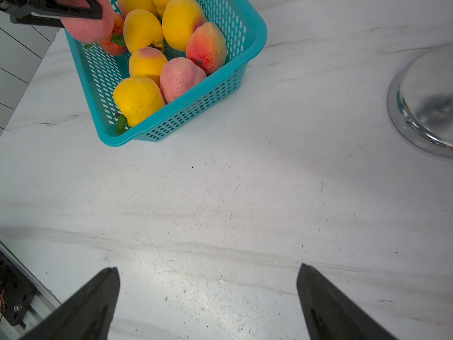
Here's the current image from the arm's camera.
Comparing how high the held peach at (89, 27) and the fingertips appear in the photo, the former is higher.
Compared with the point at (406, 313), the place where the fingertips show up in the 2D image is higher.
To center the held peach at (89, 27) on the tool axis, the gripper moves 16.8 cm left and 13.7 cm up.
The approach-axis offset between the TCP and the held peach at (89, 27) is 26.1 cm.
